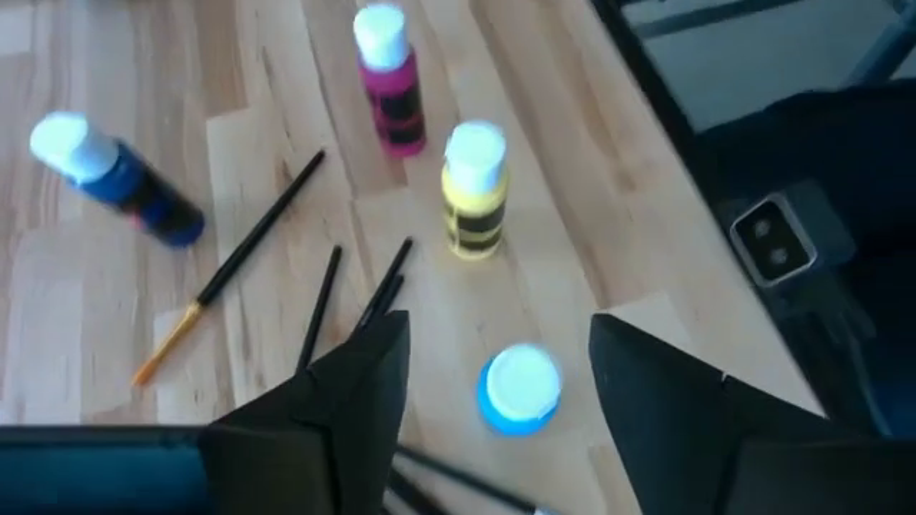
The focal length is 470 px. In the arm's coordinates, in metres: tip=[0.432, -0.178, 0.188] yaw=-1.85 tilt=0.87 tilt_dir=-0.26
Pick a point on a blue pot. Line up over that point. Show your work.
Blue pot: pixel (520, 386)
Spot straight below the gripper: (494, 406)
Gap right in the picture ≈ 0.009 m
Gap up in the picture ≈ 0.007 m
Picture right, in the arm's axes = (cos(yaw), sin(yaw)) = (cos(-1.85), sin(-1.85)) = (-0.276, -0.961)
Picture up, in the arm's axes = (-sin(yaw), cos(yaw)) = (0.961, -0.276)
Move = gap right × picture right + gap up × picture up = 0.009 × (-0.276, -0.961) + 0.007 × (0.961, -0.276) = (0.004, -0.011) m
Goal = tip + move = (0.432, -0.178) + (0.004, -0.011) = (0.436, -0.189) m
Distance to move = √(0.004² + (-0.011)²) = 0.012 m
Lined up before the move (within 0.02 m)? 0.012 < 0.02, so yes
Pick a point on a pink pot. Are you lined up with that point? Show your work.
Pink pot: pixel (390, 86)
Spot straight below the gripper: (494, 406)
Gap right in the picture ≈ -0.052 m
Gap up in the picture ≈ 0.175 m
Picture right, in the arm's axes = (cos(yaw), sin(yaw)) = (cos(-1.85), sin(-1.85)) = (-0.276, -0.961)
Picture up, in the arm's axes = (-sin(yaw), cos(yaw)) = (0.961, -0.276)
Move = gap right × picture right + gap up × picture up = -0.052 × (-0.276, -0.961) + 0.175 × (0.961, -0.276) = (0.183, 0.002) m
Goal = tip + move = (0.432, -0.178) + (0.183, 0.002) = (0.615, -0.176) m
Distance to move = √(0.183² + 0.002²) = 0.183 m
Lined up (within 0.02 m)? 0.183 ≥ 0.02, so no
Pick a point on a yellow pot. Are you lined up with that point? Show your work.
Yellow pot: pixel (474, 189)
Spot straight below the gripper: (494, 406)
Gap right in the picture ≈ -0.007 m
Gap up in the picture ≈ 0.100 m
Picture right, in the arm's axes = (cos(yaw), sin(yaw)) = (cos(-1.85), sin(-1.85)) = (-0.276, -0.961)
Picture up, in the arm's axes = (-sin(yaw), cos(yaw)) = (0.961, -0.276)
Move = gap right × picture right + gap up × picture up = -0.007 × (-0.276, -0.961) + 0.100 × (0.961, -0.276) = (0.098, -0.021) m
Goal = tip + move = (0.432, -0.178) + (0.098, -0.021) = (0.530, -0.199) m
Distance to move = √(0.098² + (-0.021)²) = 0.100 m
Lined up (within 0.02 m)? 0.100 ≥ 0.02, so no
